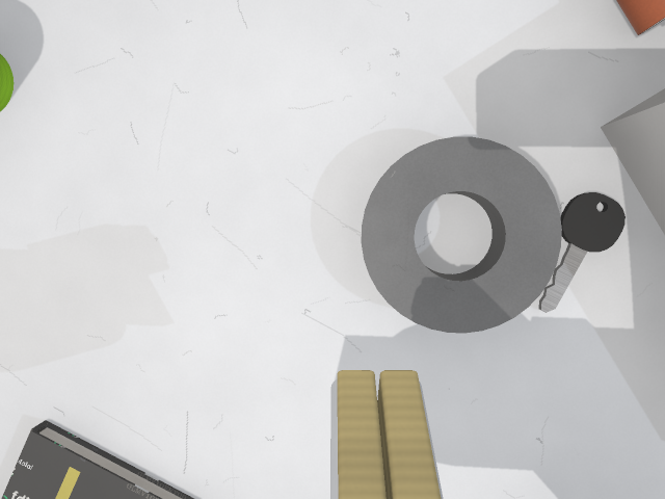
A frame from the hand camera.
Which is the far one, the spot at pixel (449, 148) or the spot at pixel (536, 454)?
I'd go with the spot at pixel (536, 454).
Less than 0.1 m from the camera: is that where the spot at pixel (221, 38) is? Return a boolean.
False
The key seen at (583, 239) — depth in meters?
0.176 m or so.
Tell me the distance between the spot at pixel (549, 357) and the key seen at (583, 239). Measure in meters.
Estimated: 0.048 m.
Estimate the distance between the camera and the spot at pixel (549, 357). Measure in meters.
That's 0.184 m.
Give the 3D distance separating the spot at pixel (528, 359) and the spot at pixel (536, 454). Measure in meters.
roughly 0.040 m
Quick one: depth of the spot at pixel (584, 387) in meters?
The camera is 0.184 m from the spot at pixel (584, 387).
From this vantage point, how far off is the spot at pixel (528, 359) in meters?
I'd estimate 0.185 m.
